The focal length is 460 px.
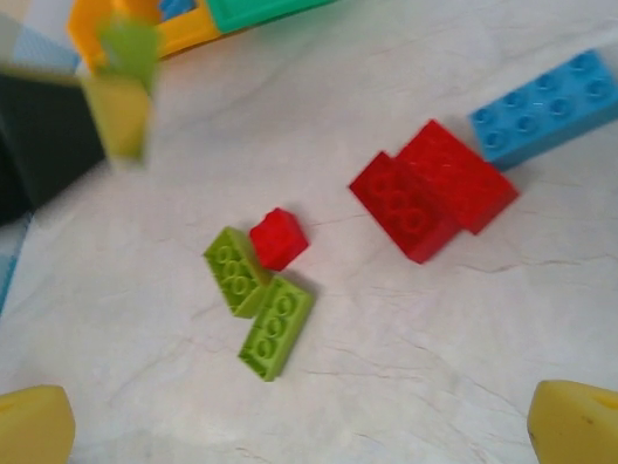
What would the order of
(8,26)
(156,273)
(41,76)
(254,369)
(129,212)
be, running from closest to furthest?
(41,76), (254,369), (156,273), (129,212), (8,26)

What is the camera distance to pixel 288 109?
1.220 feet

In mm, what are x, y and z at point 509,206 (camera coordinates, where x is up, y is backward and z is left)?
(13, -245, -105)

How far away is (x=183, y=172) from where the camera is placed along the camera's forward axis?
0.441 m

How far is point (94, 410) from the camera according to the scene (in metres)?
0.429

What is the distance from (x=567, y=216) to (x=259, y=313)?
0.633 feet

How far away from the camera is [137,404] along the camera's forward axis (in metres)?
0.392

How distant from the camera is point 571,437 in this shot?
0.269ft

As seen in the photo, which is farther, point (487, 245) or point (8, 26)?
point (8, 26)

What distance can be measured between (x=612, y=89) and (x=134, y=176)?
1.433 ft

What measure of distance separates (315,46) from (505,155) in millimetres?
199

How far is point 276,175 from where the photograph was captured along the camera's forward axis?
0.359 m

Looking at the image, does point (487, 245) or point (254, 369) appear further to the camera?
point (254, 369)

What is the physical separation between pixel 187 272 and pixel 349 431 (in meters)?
0.199

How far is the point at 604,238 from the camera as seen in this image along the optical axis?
0.215 meters

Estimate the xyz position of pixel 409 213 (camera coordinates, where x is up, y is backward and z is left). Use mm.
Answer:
(10, -257, -55)

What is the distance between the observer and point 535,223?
0.235 meters

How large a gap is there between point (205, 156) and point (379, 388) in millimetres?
266

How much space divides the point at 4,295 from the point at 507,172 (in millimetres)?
739

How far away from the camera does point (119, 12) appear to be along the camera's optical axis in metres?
0.461

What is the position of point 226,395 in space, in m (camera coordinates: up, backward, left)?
(-0.119, -0.331, 0.060)

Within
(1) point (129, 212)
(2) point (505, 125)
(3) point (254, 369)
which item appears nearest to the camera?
(2) point (505, 125)

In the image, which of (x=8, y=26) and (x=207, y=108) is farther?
(x=8, y=26)
